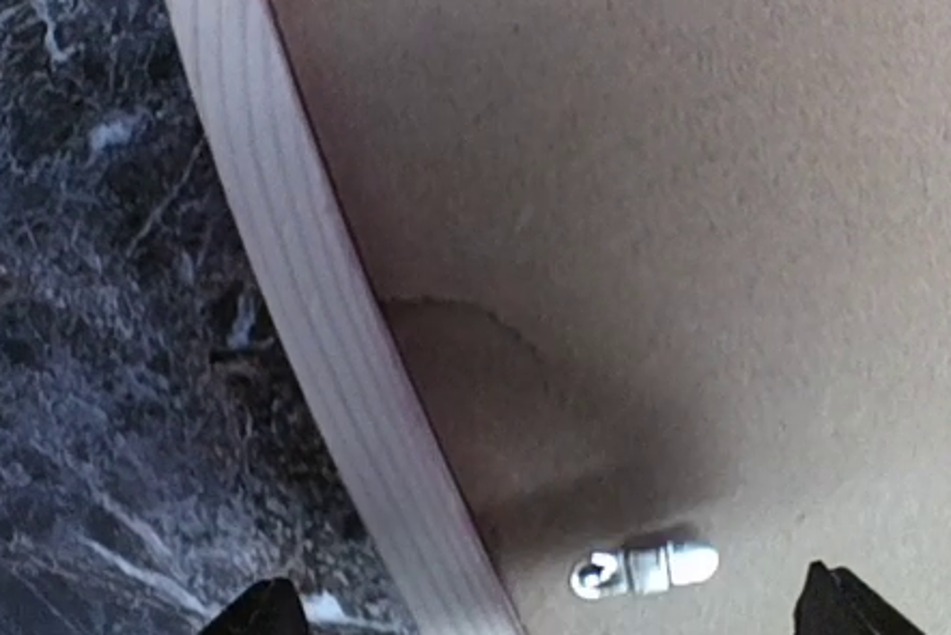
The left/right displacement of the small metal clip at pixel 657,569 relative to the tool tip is 19 mm right.
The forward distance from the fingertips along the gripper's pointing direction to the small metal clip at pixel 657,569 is 24 mm.
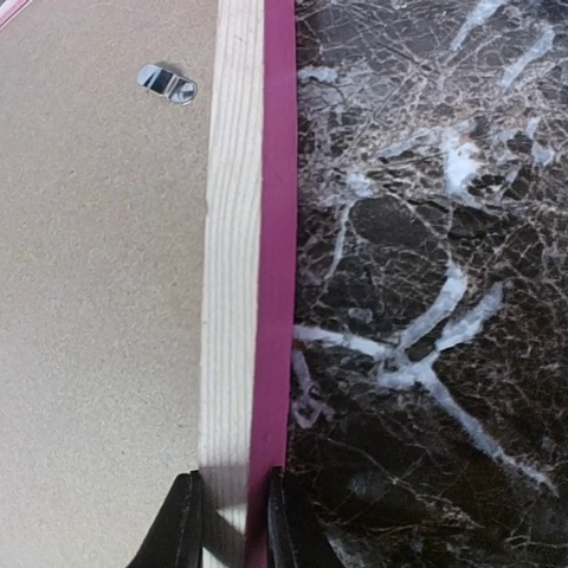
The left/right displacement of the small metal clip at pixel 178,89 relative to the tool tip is 18 mm left.
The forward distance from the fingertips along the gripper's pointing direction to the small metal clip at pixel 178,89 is 66 mm.
